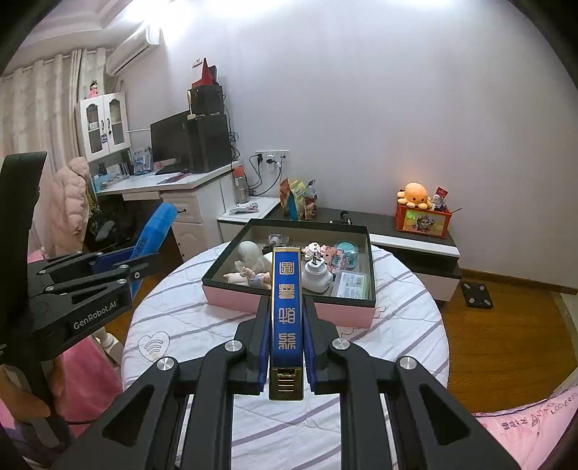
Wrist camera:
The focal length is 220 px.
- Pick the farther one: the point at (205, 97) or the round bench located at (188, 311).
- The point at (205, 97)
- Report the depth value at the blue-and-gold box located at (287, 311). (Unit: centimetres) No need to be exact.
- About 10 centimetres
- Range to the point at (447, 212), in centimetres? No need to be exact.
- About 102 centimetres
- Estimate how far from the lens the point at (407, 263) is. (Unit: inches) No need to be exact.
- About 42 inches
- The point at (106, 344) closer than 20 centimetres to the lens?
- No
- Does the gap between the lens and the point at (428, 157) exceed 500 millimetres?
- Yes
